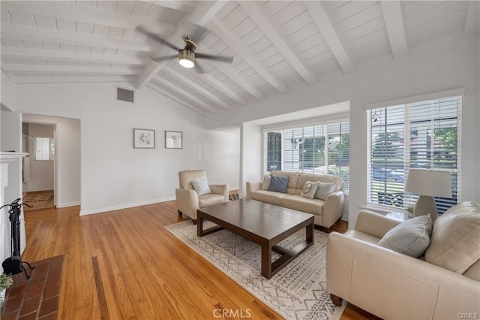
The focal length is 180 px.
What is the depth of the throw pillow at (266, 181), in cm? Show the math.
Edges: (267, 174), (264, 190)
Real size ≈ 39.8 cm
Size in the image = √((267 - 264)² + (190 - 174)²) = 16 px
Depth = focal length × real size / size in the image = 180 × 39.8 / 16 = 447.7 cm
